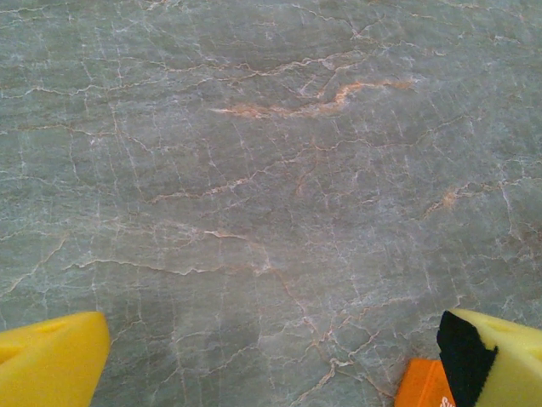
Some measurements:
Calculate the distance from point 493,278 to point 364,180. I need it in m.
0.123
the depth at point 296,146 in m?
0.224
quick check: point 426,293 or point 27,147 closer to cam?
point 27,147
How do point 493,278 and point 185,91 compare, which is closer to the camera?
point 185,91
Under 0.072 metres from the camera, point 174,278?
no
